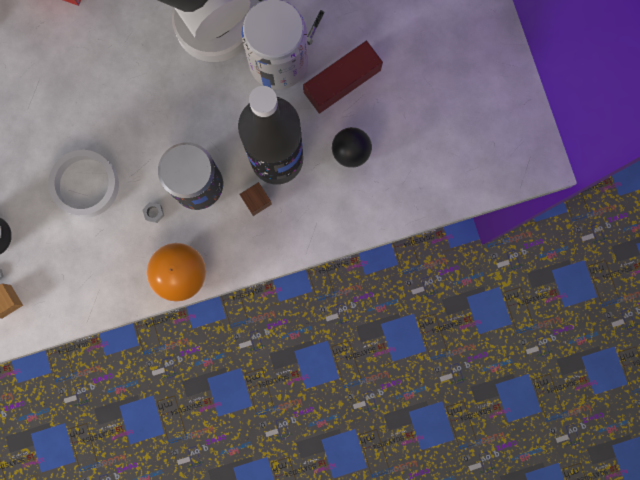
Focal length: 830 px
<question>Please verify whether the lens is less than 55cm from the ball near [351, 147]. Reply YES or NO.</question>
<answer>NO</answer>
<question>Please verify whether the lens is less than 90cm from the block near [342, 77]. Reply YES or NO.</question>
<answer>NO</answer>
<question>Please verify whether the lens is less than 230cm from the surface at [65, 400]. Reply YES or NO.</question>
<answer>YES</answer>
